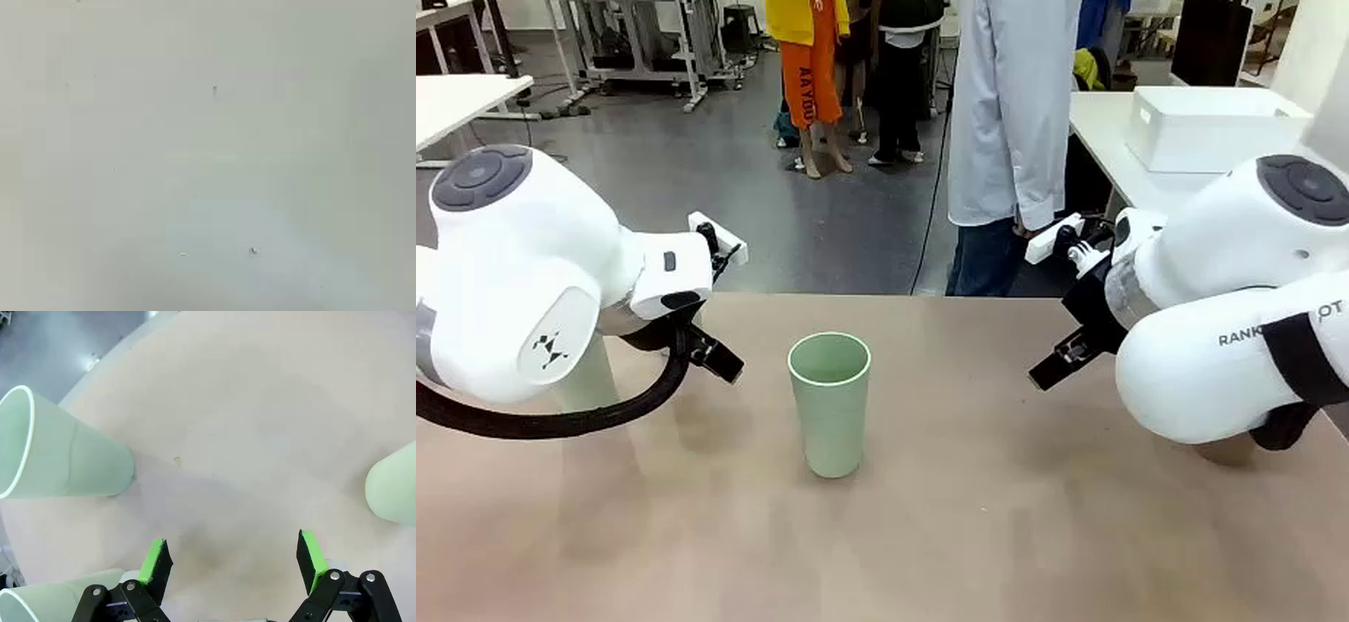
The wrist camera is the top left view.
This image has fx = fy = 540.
<question>What's the depth of pixel (293, 119) in this frame? I need it in cm. Leave out the unit.</question>
<answer>26.8</answer>
<question>Need depth of pixel (249, 307) from the camera. I need it in cm. Leave out the unit.</question>
<answer>24.5</answer>
<question>What depth does the camera see pixel (170, 95) at? I need it in cm. Leave out the unit.</question>
<answer>26.6</answer>
